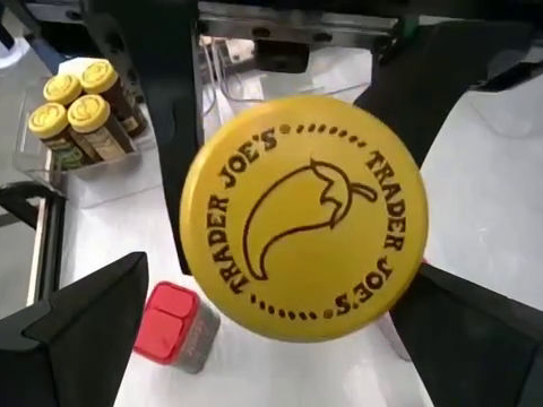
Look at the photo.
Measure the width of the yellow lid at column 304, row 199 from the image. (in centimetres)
5 cm
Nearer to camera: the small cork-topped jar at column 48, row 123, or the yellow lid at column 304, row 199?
The yellow lid
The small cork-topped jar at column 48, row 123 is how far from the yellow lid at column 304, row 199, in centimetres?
45 cm
